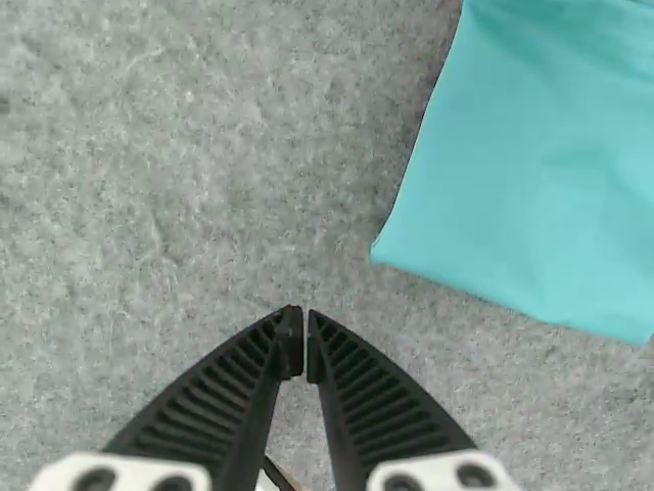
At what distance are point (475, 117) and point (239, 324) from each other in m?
0.16

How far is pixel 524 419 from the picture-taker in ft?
0.94

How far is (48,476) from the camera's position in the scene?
6.8 centimetres

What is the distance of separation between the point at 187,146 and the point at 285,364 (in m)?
0.15

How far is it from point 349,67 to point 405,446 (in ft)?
0.63

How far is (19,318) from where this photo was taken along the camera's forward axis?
255 mm

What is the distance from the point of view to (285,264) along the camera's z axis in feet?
0.83

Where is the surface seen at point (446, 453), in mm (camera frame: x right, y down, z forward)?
(21, 36, 80)

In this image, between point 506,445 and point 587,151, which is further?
point 506,445

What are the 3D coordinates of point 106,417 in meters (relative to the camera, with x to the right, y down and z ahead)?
(-0.127, 0.103, 0.272)

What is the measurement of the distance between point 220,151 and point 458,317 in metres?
0.16

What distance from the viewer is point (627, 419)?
0.29 meters

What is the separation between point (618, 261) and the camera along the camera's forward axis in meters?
0.22

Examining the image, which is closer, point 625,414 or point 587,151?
point 587,151

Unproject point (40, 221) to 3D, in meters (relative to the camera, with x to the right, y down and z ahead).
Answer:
(-0.148, -0.011, 0.242)

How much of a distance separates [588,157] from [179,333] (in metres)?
0.23

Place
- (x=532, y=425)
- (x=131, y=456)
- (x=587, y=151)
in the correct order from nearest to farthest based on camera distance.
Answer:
(x=131, y=456)
(x=587, y=151)
(x=532, y=425)

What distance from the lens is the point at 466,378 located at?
0.28 m

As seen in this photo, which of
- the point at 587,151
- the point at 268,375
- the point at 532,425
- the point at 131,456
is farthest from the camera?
the point at 532,425

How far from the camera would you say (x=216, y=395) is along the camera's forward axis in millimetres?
96

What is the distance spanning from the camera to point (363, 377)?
0.10m

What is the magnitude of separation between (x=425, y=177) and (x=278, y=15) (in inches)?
4.12
